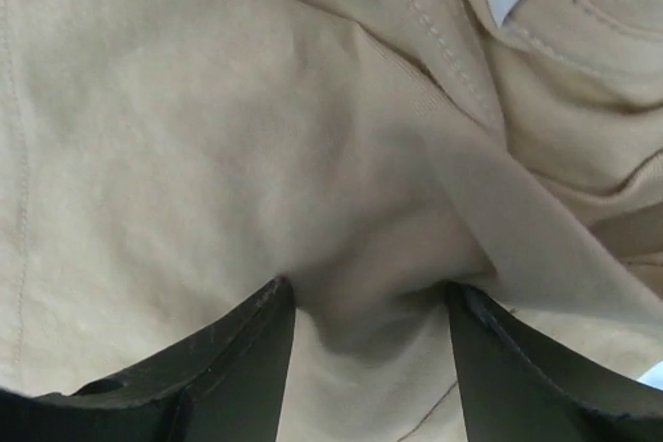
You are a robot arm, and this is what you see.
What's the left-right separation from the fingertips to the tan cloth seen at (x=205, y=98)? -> Left by 4.0cm
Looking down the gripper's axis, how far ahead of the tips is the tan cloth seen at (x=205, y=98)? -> Approximately 2.5cm
